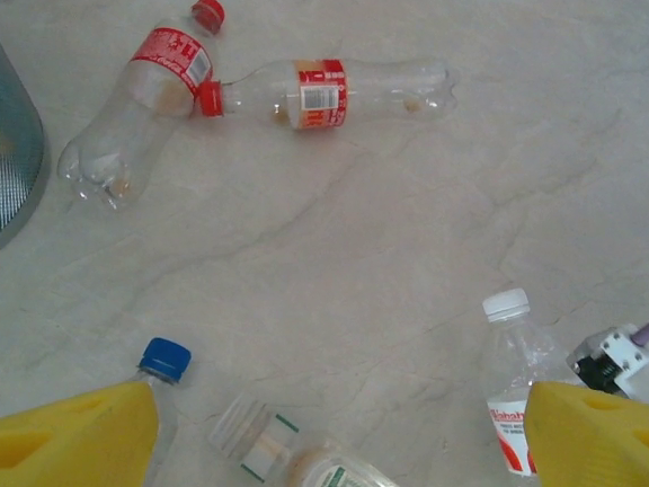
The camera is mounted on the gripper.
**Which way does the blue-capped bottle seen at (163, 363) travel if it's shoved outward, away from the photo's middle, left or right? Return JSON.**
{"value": "left"}

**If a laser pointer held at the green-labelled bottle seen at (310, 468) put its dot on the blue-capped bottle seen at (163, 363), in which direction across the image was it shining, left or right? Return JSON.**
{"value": "left"}

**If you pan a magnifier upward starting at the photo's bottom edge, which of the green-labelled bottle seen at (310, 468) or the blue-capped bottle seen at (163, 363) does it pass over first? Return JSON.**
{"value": "the green-labelled bottle"}

